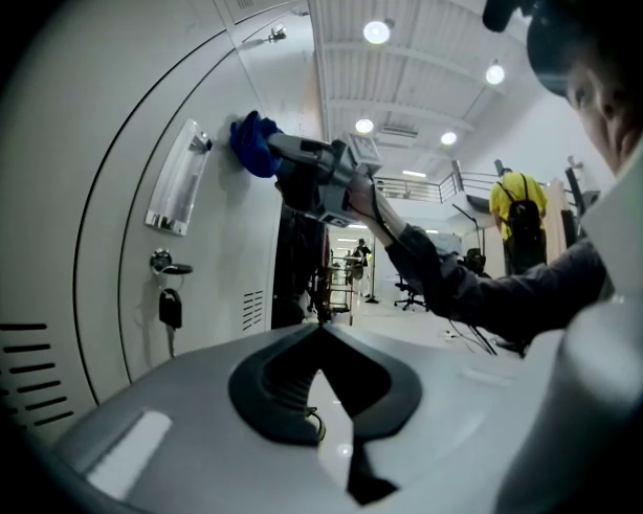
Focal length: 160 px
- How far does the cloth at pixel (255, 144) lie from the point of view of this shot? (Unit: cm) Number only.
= 16.4
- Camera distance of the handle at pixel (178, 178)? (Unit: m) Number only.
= 0.106
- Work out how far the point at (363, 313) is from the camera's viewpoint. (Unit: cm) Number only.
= 212.0
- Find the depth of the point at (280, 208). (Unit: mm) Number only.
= 360
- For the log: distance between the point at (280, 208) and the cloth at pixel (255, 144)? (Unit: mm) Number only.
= 199
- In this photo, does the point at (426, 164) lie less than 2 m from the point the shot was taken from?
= No.
